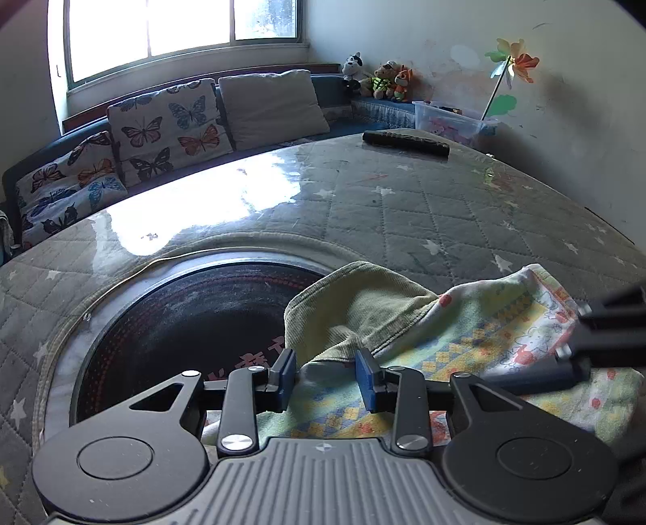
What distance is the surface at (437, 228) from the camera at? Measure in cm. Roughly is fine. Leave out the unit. 29
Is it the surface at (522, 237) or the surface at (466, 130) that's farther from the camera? surface at (466, 130)
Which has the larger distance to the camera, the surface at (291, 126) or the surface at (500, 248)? surface at (291, 126)
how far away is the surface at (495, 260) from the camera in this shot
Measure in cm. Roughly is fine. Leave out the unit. 25
